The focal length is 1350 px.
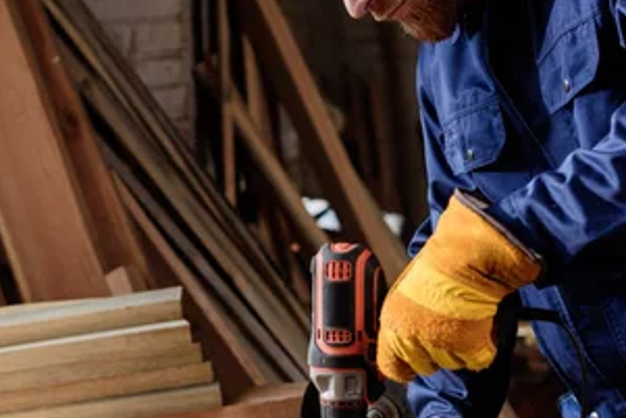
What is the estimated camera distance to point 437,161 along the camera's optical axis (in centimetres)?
246

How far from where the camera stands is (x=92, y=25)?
4744mm

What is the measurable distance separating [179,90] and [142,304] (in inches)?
85.0

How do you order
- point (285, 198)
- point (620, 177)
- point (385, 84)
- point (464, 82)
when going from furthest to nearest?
point (385, 84)
point (285, 198)
point (464, 82)
point (620, 177)

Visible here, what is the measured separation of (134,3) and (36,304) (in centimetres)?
211

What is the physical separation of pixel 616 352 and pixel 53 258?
190cm

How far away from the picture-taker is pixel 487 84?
220 cm

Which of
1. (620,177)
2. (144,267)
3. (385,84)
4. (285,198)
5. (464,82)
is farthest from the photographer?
(385,84)

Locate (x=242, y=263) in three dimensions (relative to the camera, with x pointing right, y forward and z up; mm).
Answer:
(-233, 4426, -178)

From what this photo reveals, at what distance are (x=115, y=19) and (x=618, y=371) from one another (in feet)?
11.4

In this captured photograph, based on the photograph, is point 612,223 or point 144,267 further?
point 144,267

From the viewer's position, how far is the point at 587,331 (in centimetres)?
211

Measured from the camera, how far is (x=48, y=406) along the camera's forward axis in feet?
10.1

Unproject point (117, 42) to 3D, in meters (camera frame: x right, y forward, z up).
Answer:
(-0.76, 5.17, 0.64)

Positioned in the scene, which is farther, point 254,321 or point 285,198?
point 285,198

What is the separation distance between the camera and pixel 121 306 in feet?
10.2

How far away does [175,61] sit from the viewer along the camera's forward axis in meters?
5.15

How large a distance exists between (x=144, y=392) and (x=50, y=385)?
216mm

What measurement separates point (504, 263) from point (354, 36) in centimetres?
792

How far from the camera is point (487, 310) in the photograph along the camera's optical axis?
6.27 ft

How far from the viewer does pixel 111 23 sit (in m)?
5.18

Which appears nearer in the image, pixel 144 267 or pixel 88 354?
pixel 88 354

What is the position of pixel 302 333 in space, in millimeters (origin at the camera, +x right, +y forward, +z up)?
(-34, 4359, -402)
